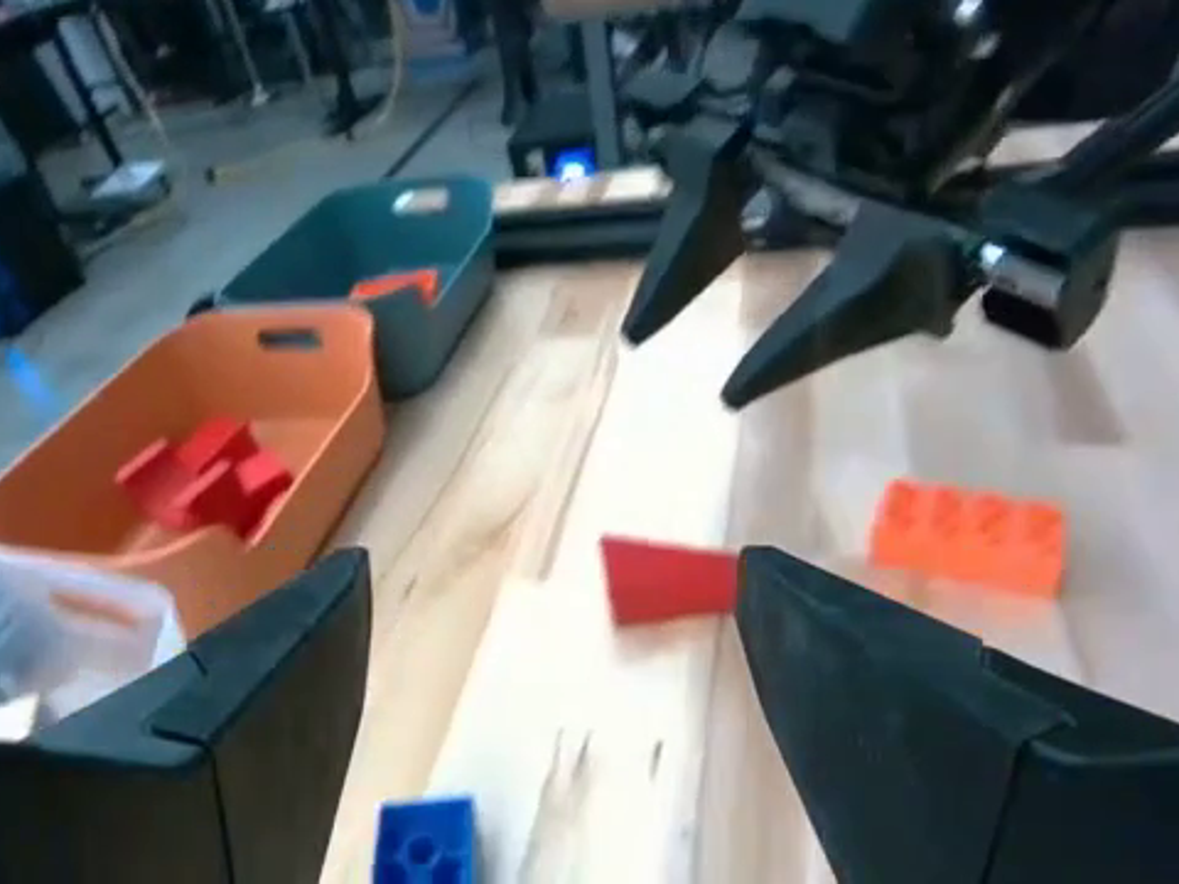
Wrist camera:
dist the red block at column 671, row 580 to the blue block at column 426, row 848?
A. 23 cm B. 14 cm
B. 14 cm
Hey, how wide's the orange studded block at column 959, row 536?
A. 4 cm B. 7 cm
A. 4 cm
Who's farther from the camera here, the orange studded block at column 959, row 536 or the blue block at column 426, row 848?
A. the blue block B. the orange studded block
B. the orange studded block
